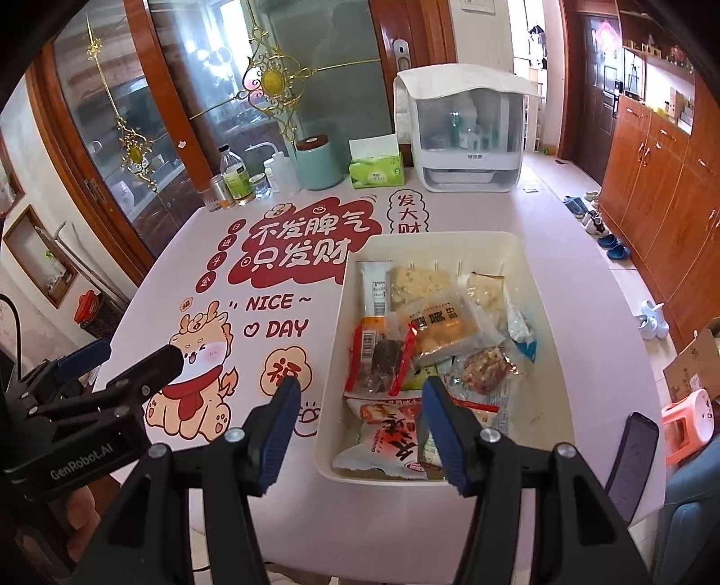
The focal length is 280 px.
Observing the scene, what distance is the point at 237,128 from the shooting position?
0.634 metres

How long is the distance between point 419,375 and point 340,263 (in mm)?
267

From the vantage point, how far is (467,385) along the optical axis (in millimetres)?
276

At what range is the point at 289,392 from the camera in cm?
10.7

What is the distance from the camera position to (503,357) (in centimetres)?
27.3

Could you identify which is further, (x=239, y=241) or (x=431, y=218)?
(x=239, y=241)

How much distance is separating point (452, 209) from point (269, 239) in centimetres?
40.9

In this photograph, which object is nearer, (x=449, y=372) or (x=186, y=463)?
(x=186, y=463)

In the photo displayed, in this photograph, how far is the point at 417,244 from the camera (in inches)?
15.01

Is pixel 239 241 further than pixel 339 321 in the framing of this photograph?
Yes

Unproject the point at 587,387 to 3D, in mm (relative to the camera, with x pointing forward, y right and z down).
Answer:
(269, 308, 106)

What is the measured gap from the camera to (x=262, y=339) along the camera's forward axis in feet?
1.370

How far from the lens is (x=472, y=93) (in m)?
0.390

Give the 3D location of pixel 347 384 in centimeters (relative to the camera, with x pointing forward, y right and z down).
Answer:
(31.1, -1.5, 8.7)

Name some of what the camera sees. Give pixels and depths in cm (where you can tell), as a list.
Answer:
- cream plastic bin (551, 393): 22.9 cm
- orange bun pack (443, 326): 29.0 cm
- red-and-white packet (387, 439): 24.0 cm
- dark phone (632, 459)

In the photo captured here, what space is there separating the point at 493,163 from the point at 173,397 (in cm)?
77.5

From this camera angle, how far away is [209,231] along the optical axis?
0.685m

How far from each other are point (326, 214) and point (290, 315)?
28.5 centimetres
